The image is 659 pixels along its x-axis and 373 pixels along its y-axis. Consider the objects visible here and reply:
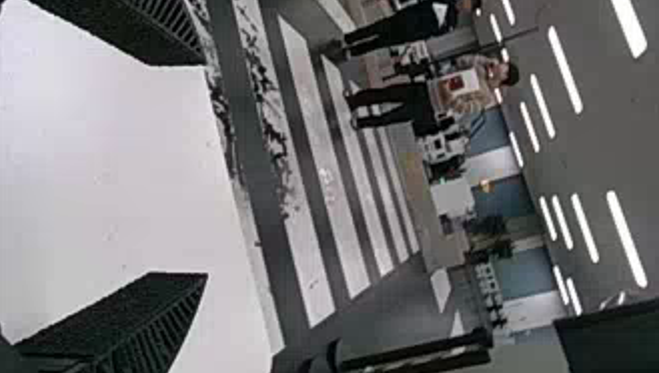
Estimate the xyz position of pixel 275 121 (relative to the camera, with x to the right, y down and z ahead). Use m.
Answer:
(-0.341, -0.418, 2.793)

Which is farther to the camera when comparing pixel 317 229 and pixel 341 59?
pixel 341 59

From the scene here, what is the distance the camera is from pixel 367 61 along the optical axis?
6632 mm

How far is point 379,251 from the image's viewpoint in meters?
4.217

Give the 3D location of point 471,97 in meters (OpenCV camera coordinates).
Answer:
(1.419, -0.889, 4.216)

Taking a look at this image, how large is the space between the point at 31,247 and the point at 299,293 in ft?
7.053

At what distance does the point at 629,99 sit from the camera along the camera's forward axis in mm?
4035

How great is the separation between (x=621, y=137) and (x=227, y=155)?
4.451 metres

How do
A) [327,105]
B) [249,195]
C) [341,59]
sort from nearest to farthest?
[249,195] → [327,105] → [341,59]

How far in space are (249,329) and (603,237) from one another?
7.493 metres

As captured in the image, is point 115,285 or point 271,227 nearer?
point 115,285

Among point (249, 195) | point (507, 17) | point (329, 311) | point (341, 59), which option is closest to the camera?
point (249, 195)

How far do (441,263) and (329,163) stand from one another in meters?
3.582

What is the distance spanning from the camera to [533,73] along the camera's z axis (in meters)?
7.861

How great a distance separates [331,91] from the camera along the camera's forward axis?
13.979 ft

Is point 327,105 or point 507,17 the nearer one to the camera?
point 327,105

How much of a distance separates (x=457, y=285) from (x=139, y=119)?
30.908 ft

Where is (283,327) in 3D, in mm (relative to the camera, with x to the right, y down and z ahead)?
(-221, 690, 2179)

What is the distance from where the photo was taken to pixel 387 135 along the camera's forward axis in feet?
21.473

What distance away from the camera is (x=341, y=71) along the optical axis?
4.894 metres

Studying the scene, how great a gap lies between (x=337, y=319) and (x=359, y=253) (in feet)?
2.856

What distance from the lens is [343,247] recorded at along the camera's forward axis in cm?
330.1

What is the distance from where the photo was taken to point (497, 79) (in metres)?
4.229
